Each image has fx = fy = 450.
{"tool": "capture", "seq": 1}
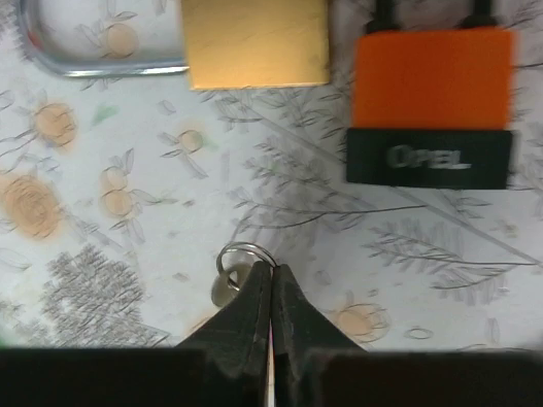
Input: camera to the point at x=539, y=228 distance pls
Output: 13.9 cm
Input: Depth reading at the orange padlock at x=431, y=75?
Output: 11.8 cm
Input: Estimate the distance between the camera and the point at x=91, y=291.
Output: 19.3 cm
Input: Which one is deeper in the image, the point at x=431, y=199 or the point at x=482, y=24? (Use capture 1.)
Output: the point at x=431, y=199
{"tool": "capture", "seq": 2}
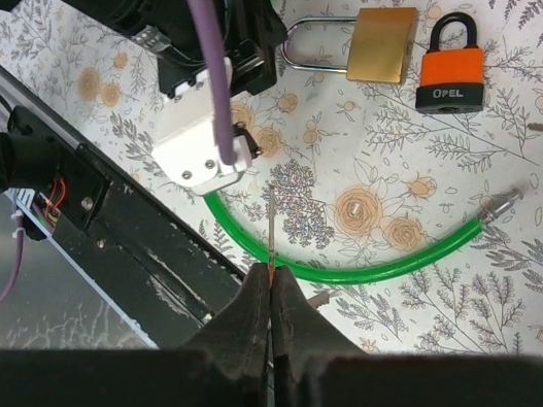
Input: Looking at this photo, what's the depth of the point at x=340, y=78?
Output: 37.8 cm
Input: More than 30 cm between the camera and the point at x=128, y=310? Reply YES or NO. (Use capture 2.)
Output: YES
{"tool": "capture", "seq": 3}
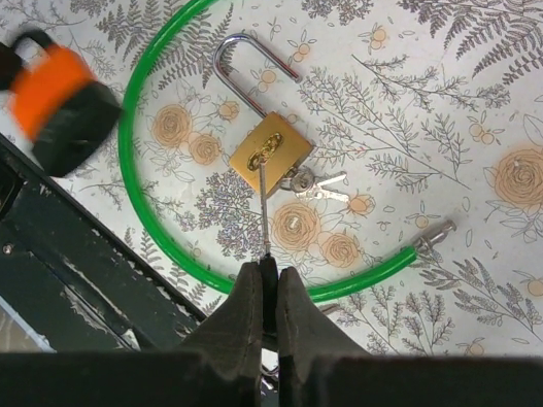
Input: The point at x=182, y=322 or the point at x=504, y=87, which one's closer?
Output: the point at x=504, y=87
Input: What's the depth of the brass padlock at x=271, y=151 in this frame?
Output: 35.6 cm
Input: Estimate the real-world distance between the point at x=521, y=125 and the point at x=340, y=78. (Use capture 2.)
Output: 14.4 cm
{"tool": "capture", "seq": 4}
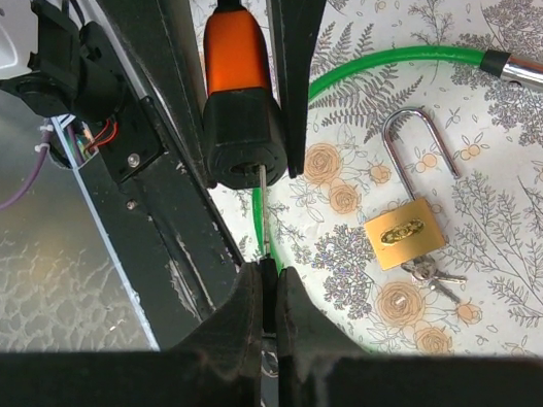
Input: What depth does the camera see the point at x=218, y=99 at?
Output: 12.1 cm
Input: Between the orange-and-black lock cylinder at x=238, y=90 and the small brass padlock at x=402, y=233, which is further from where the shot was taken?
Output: the small brass padlock
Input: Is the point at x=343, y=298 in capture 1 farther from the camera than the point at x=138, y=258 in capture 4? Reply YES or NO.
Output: NO
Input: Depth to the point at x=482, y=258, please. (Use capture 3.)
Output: 31.6 cm
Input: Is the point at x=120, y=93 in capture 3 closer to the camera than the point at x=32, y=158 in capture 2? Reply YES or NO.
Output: YES
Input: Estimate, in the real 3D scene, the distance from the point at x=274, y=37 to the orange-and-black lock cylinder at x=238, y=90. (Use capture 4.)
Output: 1.6 cm
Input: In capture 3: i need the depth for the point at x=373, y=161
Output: 34.6 cm
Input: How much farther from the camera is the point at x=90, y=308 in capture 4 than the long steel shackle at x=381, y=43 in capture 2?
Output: 15.4 cm
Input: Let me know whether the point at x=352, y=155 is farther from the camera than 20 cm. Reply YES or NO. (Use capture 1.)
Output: NO
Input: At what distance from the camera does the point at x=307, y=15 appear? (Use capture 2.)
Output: 39.3 cm
